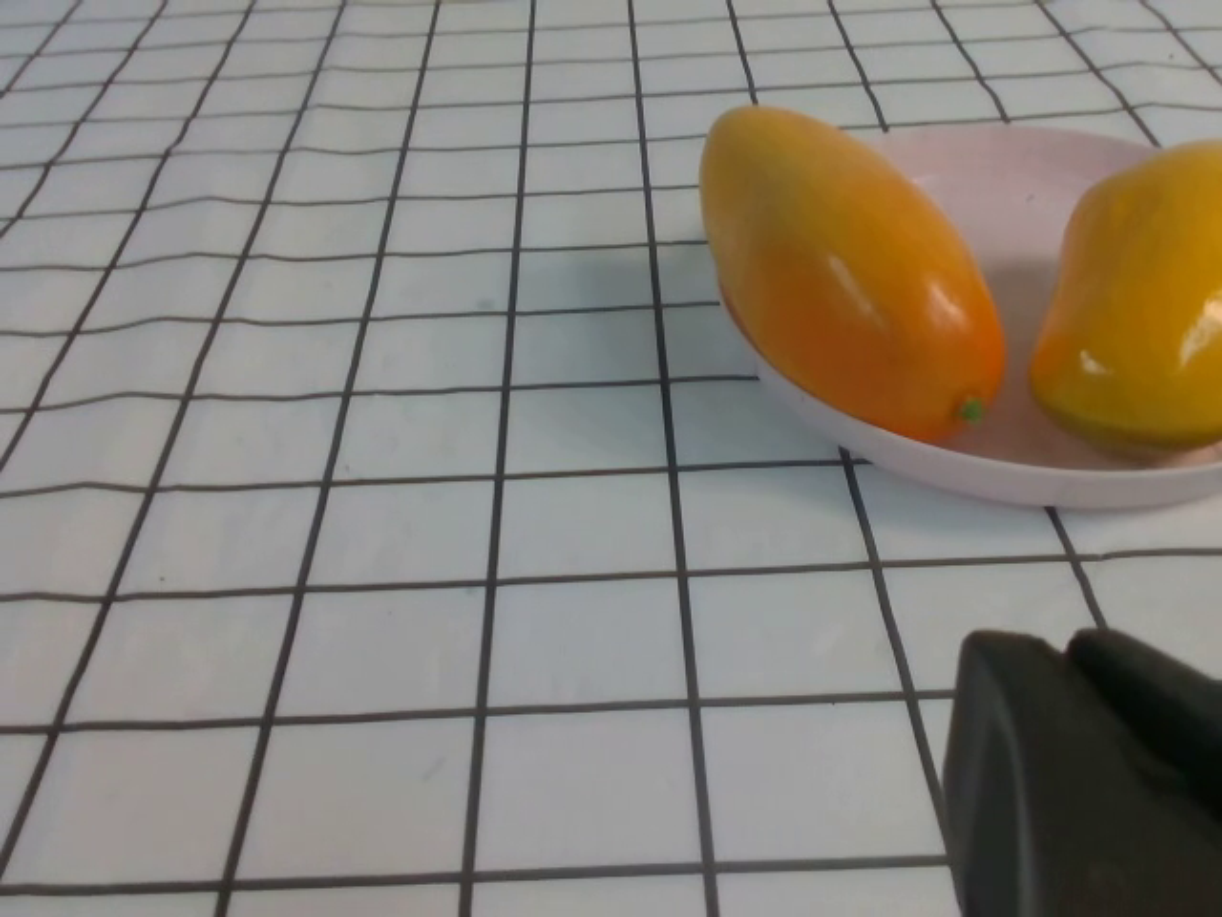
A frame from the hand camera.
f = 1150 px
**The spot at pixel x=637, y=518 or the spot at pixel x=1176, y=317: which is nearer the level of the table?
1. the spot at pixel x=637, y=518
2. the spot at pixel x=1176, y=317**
1

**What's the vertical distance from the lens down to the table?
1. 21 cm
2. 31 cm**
1

